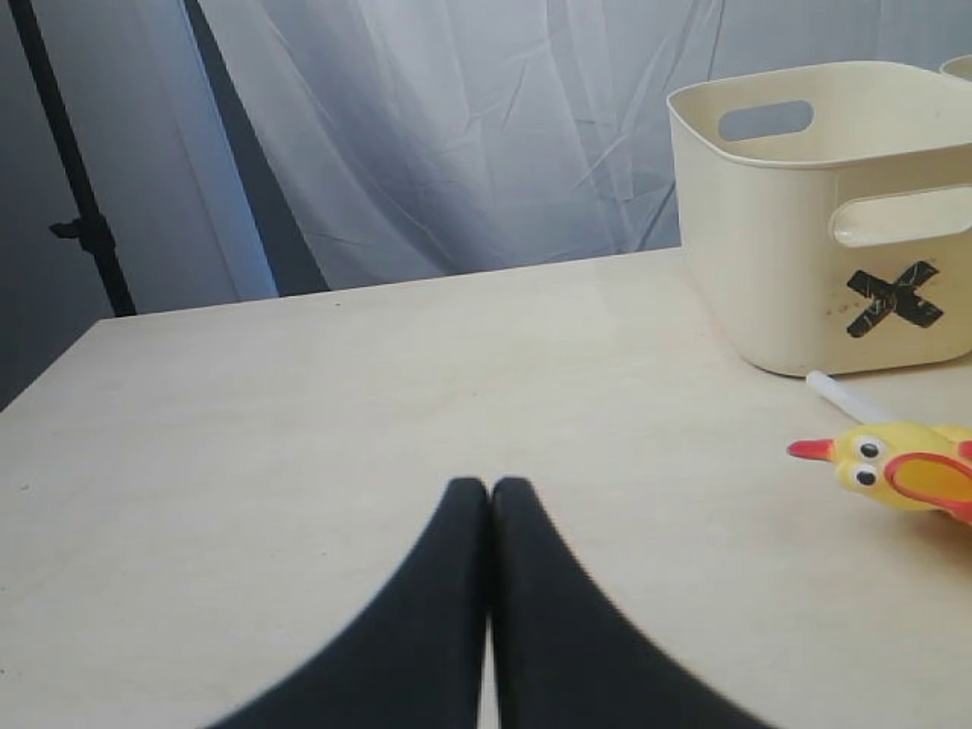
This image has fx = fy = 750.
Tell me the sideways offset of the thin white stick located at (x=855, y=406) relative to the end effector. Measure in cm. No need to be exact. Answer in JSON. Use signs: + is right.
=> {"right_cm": 21}
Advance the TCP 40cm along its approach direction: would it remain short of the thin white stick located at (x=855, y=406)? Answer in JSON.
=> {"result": false}
